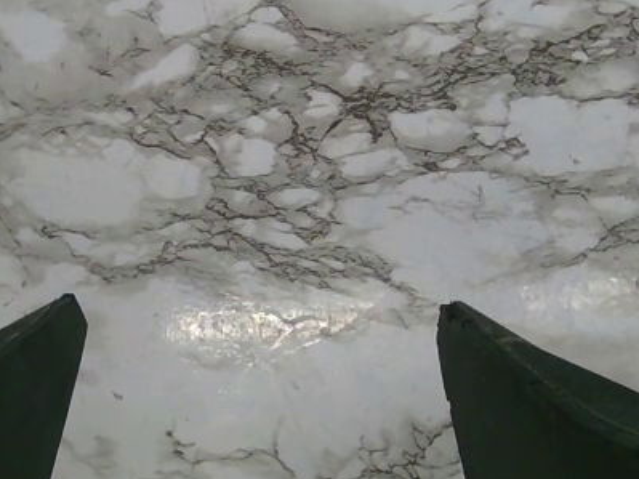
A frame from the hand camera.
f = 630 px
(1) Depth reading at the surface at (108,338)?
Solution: 0.316 meters
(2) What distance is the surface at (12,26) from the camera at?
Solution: 0.358 meters
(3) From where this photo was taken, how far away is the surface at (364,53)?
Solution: 0.332 meters
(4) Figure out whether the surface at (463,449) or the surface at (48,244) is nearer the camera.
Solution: the surface at (463,449)
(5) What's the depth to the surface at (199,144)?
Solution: 0.331 meters
